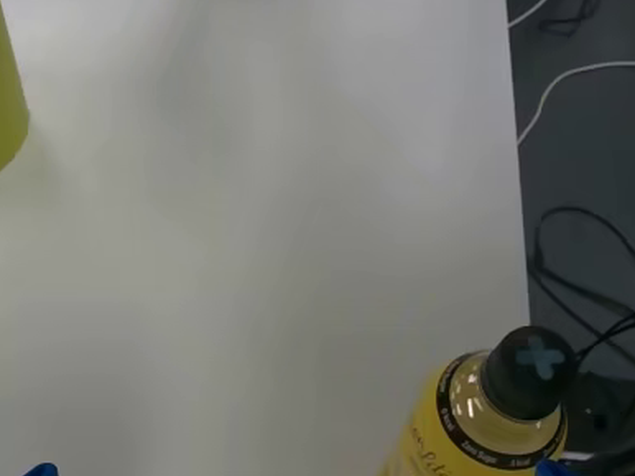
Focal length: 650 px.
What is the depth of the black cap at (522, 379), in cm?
23.9
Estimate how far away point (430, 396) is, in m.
0.28
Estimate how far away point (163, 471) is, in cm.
41.4
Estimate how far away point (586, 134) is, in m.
1.70
